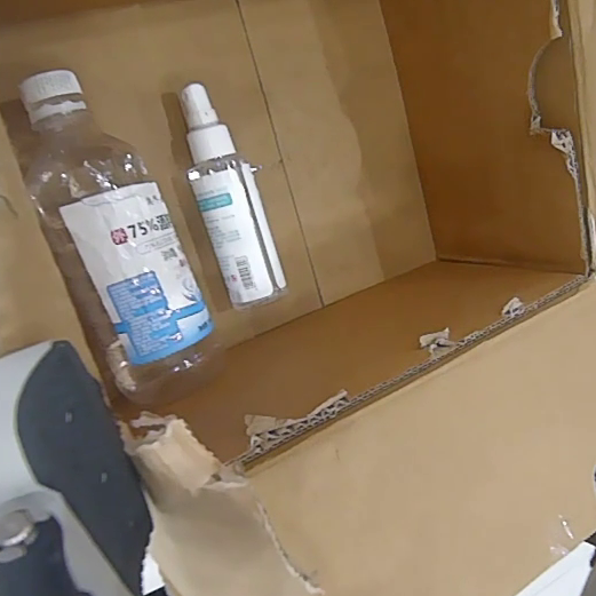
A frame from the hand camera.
Q1. Give your best guess for how wide the slim white spray bottle at pixel x=228, y=206 is.
A1. 1.5 in.

Q2. what length is the slim white spray bottle at pixel x=228, y=206
A2. 5.4 in.

Q3. What depth would a depth sensor at the camera report for the blue-and-white label at pixel x=130, y=267?
A3. 11.1 in.

